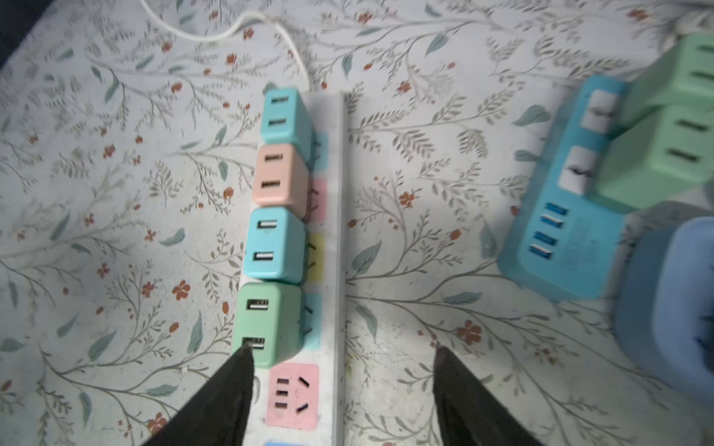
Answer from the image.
(1) Tell which is farther away: the surface at column 526, row 349 or the surface at column 411, row 165.
Solution: The surface at column 411, row 165
(2) Depth of the surface at column 421, row 203 from the viewer?
Solution: 215 mm
(3) Camera distance of the surface at column 293, row 25?
Solution: 307 mm
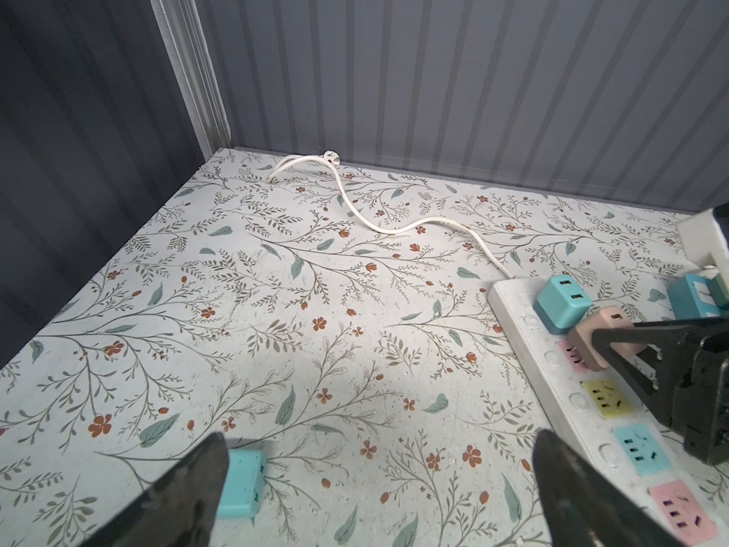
(4) Tell which is farther away: the surface at column 259, row 232 or the surface at column 321, row 454.
Solution: The surface at column 259, row 232
(5) Depth of the surface at column 154, row 38 from the viewer?
Solution: 480 mm
(6) Camera distance of the surface at column 720, row 223?
Solution: 175 mm
